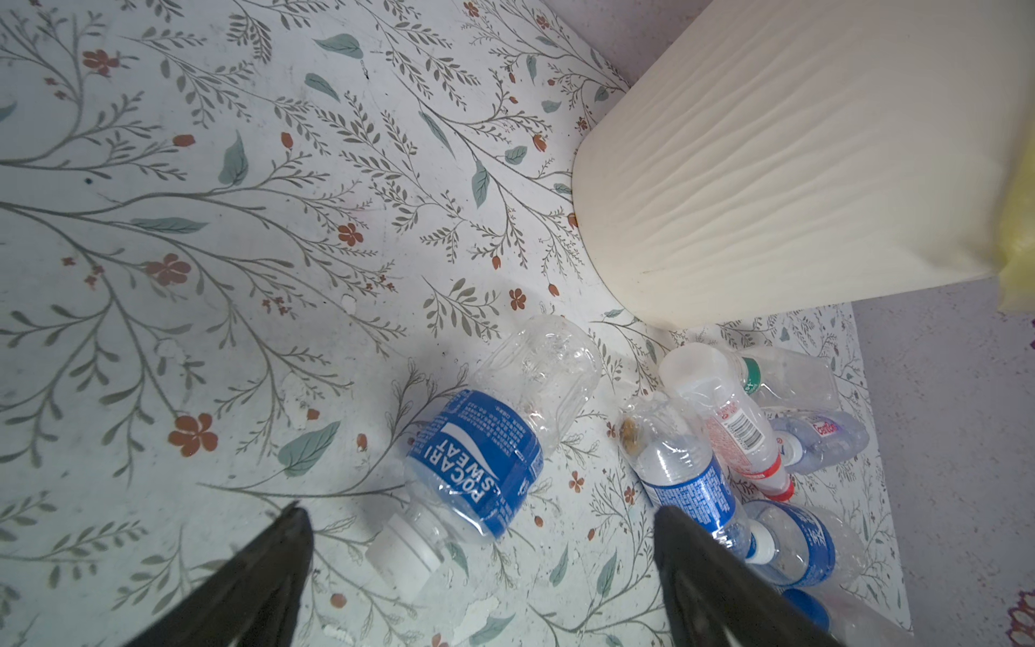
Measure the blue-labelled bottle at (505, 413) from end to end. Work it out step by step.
Physical span ~ 20.4 cm
Endpoints: (395, 589), (565, 318)
Apparent span = sqrt((565 - 395)**2 + (589 - 318)**2) = 320 px
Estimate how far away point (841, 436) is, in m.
0.395
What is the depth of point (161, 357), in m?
0.170
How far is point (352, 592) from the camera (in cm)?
18.7
